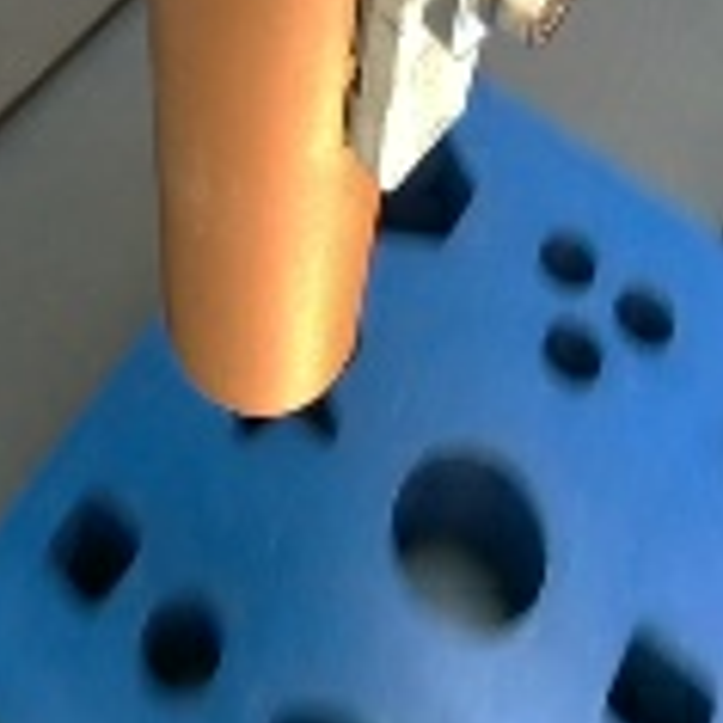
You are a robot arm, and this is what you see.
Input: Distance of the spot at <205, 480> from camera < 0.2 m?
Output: no
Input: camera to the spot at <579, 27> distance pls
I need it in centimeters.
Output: Roughly 43.8 cm.
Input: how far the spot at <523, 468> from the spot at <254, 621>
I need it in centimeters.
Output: roughly 8.5 cm
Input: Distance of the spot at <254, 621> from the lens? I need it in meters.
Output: Depth: 0.265 m.
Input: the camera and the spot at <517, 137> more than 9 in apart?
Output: yes
